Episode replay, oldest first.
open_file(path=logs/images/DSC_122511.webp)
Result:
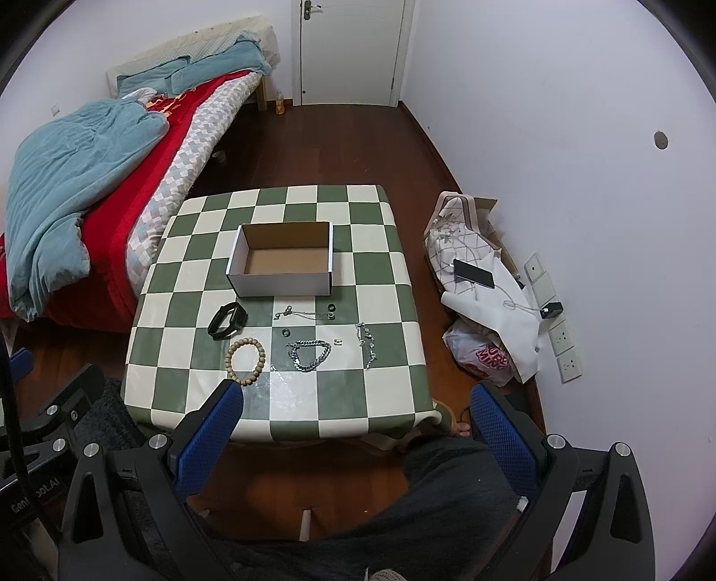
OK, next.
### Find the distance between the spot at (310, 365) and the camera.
about 430 millimeters

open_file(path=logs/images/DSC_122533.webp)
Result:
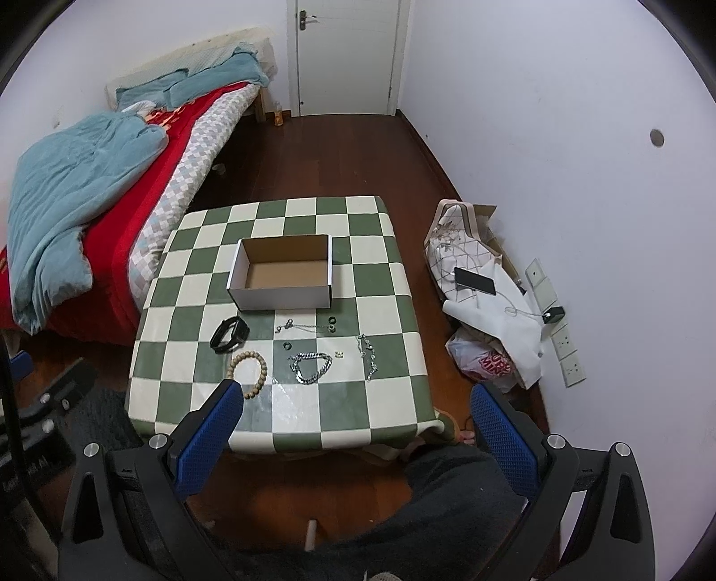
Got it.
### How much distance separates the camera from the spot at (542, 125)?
about 617 millimeters

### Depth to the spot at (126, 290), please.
about 515 millimeters

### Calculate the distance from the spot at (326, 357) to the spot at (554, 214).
about 807 millimeters

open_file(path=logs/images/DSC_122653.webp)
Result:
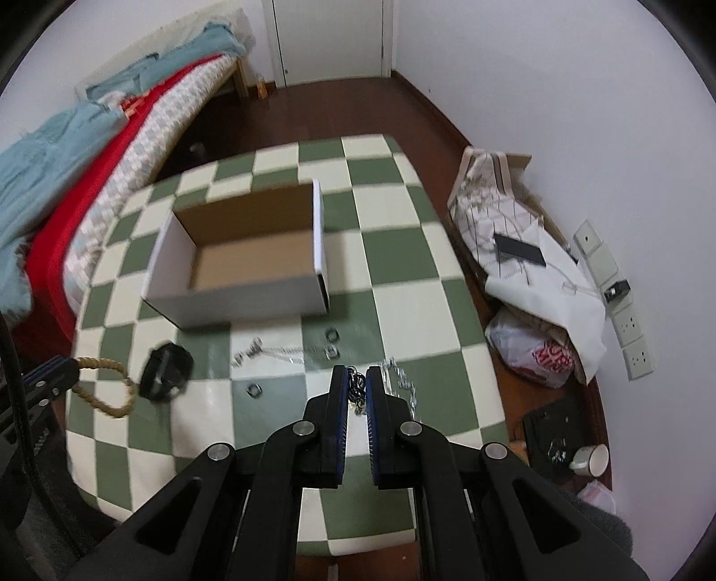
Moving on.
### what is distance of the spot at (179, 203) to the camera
about 366 millimeters

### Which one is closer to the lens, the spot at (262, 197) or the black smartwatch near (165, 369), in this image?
the black smartwatch near (165, 369)

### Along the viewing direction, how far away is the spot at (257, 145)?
about 1195 millimeters

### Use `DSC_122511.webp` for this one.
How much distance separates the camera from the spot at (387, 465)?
about 724 millimeters

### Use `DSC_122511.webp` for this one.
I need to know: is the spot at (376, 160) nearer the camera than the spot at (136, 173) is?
no

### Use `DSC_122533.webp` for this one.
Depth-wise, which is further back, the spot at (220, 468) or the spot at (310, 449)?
the spot at (220, 468)

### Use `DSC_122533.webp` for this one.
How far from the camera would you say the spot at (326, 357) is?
about 450 millimeters

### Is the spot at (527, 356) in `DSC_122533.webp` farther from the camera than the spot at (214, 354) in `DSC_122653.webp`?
yes

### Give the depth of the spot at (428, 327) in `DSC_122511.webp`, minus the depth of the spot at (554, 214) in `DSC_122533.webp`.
300 millimeters

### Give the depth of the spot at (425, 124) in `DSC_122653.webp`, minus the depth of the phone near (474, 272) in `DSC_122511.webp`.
415 millimeters

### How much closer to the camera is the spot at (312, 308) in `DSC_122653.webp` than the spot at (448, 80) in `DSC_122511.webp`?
869 millimeters

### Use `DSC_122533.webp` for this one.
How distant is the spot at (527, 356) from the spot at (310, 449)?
about 641 millimeters

